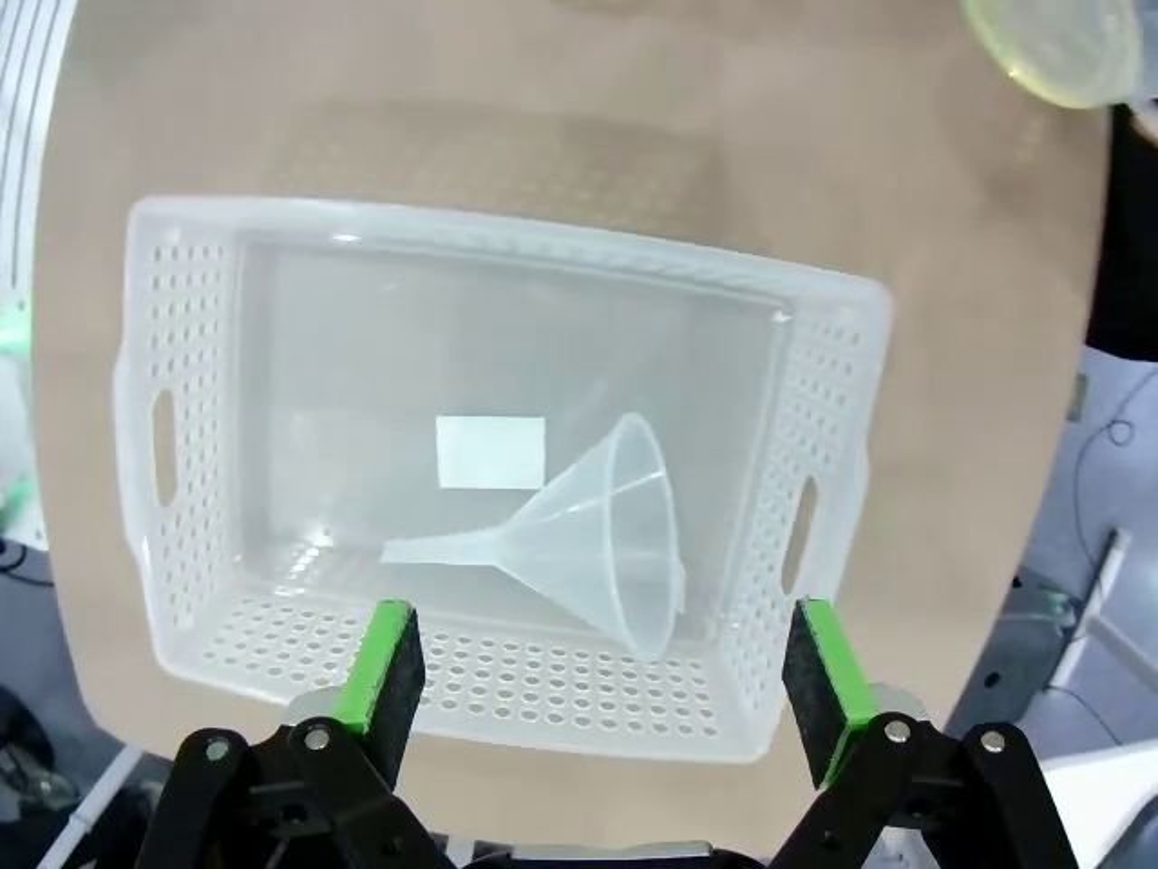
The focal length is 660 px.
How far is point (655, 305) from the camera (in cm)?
28.8
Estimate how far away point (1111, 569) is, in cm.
135.8
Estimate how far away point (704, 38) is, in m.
0.25
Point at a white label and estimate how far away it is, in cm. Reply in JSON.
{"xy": [484, 451], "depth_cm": 30.5}
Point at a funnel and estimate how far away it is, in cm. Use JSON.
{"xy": [592, 544], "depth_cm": 30.9}
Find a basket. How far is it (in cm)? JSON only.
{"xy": [308, 335], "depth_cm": 28.9}
